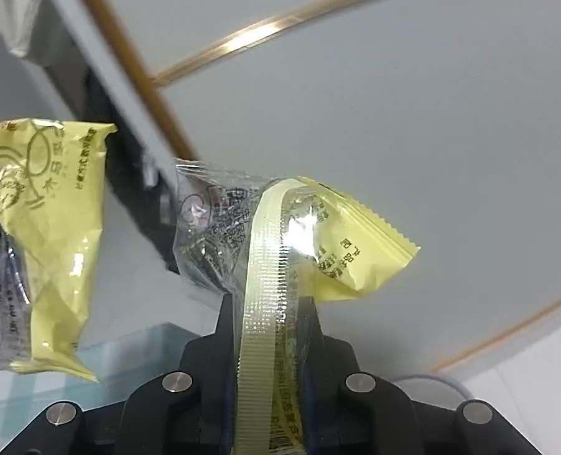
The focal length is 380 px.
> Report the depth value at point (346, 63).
Estimated at 10 in.
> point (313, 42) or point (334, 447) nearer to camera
Point (334, 447) sits closer.
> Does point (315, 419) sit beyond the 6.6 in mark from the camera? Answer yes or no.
no
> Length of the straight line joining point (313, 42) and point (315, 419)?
Approximately 10 in.
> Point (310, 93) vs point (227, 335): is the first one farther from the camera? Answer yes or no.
yes
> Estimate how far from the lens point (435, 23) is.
It's 10 in away.
